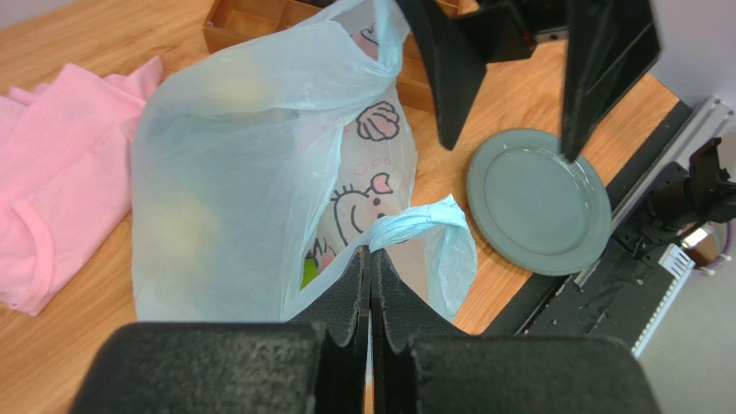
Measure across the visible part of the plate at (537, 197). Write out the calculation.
True size ≈ 21.9 cm
Opposite edges: (474, 155), (602, 251)
Size in the image = √((602 − 474)² + (251 − 155)²) = 160 px
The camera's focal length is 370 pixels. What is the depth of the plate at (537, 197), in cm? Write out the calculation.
Distance from the camera = focal length × true size / size in the image = 370 × 21.9 / 160 = 50.6 cm
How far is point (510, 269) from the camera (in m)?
0.496
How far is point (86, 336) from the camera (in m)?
0.382
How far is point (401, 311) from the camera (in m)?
0.087
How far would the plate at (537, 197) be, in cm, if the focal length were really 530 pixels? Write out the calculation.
Distance from the camera = focal length × true size / size in the image = 530 × 21.9 / 160 = 72.5 cm
